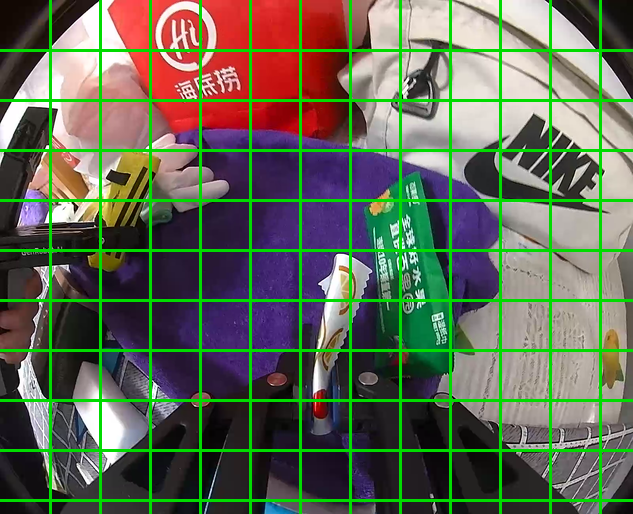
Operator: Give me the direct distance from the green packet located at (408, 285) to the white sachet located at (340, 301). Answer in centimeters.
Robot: 5.0
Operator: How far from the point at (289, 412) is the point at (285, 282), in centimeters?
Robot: 10.1
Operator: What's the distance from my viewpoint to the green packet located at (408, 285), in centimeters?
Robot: 12.5
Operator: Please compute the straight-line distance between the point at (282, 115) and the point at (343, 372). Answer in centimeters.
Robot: 21.8
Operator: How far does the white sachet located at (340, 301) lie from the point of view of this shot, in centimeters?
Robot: 9.4
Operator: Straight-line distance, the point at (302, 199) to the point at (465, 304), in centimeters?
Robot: 14.3
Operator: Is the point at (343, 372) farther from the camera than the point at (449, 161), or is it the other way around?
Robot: point at (449, 161)
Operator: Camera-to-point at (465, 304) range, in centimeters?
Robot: 11.7
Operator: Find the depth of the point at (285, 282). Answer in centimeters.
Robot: 16.1
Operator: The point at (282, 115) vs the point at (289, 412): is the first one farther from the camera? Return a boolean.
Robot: True
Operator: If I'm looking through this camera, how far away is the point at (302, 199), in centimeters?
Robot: 19.1
